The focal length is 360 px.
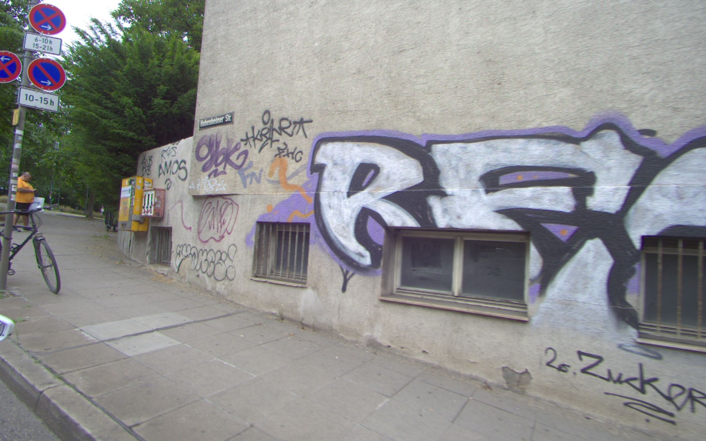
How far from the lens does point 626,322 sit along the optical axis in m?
2.89

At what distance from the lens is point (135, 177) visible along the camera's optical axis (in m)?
7.91

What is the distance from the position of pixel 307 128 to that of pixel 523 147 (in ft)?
8.70

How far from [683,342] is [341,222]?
3.26 metres

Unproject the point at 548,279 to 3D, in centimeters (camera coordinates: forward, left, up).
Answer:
(321, -172, -42)

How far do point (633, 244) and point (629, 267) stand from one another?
194 mm

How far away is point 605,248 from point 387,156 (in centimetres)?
225

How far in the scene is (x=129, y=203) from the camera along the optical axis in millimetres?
7154

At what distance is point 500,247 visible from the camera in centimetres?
372

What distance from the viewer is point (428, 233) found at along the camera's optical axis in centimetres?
409

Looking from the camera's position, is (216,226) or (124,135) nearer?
(216,226)

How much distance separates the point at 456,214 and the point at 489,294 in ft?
2.86

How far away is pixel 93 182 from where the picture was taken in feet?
29.2

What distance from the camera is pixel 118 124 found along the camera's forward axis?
7.16 meters

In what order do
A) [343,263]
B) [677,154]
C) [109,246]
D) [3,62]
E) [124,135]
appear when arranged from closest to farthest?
1. [677,154]
2. [343,263]
3. [3,62]
4. [124,135]
5. [109,246]

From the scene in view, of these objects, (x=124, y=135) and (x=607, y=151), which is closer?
(x=607, y=151)

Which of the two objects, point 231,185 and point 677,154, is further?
point 231,185

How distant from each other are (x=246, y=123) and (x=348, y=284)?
2860mm

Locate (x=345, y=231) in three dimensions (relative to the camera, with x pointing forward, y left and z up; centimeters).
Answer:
(431, 11, -1)

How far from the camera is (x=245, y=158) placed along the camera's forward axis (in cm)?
534

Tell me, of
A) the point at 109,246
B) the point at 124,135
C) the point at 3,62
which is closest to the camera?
the point at 3,62

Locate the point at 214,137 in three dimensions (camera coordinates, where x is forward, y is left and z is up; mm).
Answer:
(5727, 2219, 1410)

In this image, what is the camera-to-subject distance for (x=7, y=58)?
4677mm
